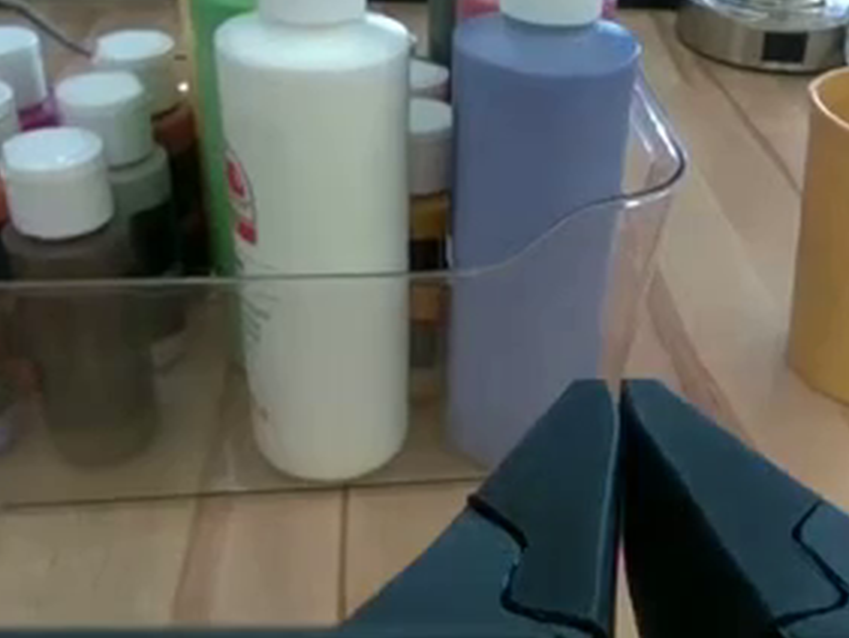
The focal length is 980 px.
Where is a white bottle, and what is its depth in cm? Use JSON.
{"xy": [311, 55], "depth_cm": 22.9}
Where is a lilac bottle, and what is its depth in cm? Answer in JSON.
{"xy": [543, 61], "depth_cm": 24.2}
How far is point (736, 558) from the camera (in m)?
0.067
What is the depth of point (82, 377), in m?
0.259
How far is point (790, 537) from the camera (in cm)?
6.9
